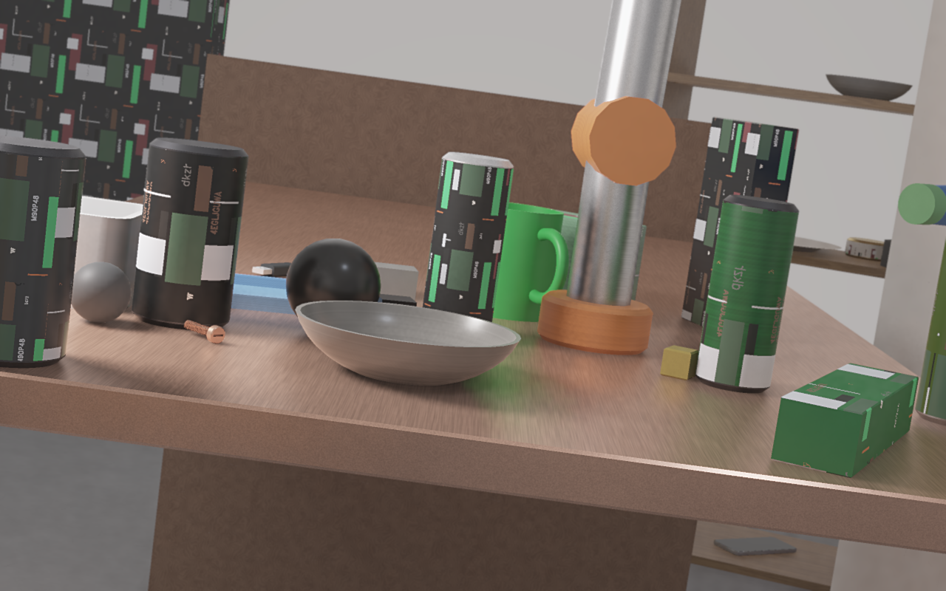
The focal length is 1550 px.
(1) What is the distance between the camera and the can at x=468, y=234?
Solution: 1.12 m
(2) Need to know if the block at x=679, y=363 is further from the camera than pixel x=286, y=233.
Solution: no
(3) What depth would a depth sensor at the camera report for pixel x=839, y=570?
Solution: 2.29 m
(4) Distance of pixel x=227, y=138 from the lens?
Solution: 2.22 m
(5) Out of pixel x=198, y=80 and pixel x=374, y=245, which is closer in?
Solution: pixel x=374, y=245
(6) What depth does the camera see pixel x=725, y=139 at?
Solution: 1.37 m
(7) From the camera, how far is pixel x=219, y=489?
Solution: 2.29 m
